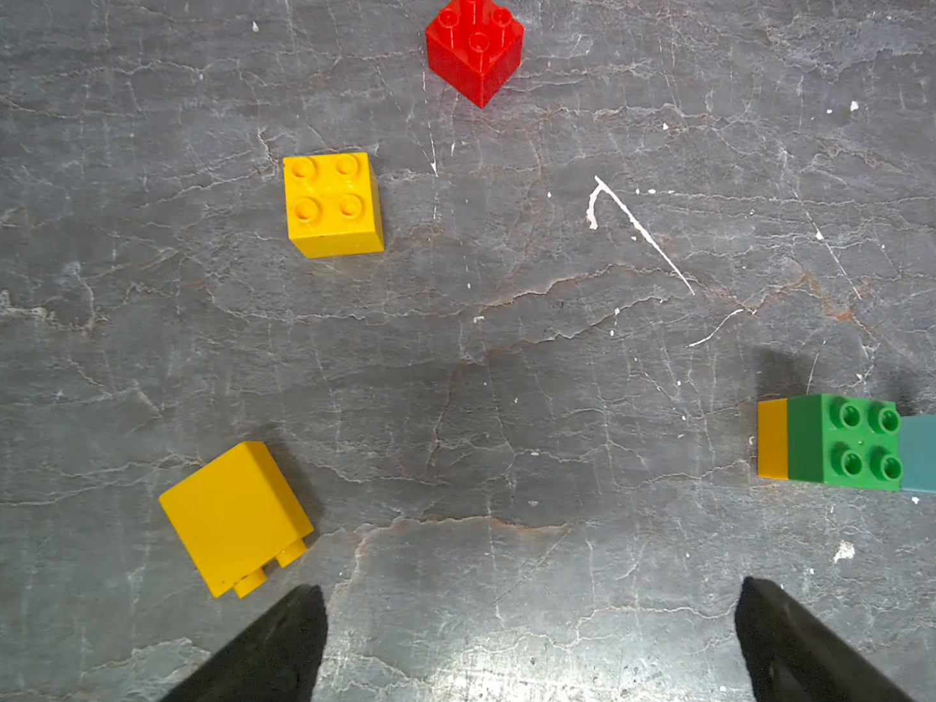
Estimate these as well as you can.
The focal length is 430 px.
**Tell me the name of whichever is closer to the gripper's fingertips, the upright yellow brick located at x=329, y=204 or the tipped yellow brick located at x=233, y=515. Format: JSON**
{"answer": "tipped yellow brick"}

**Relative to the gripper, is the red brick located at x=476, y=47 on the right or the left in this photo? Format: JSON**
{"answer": "left"}

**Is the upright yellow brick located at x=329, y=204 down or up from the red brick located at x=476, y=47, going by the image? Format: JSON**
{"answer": "down"}

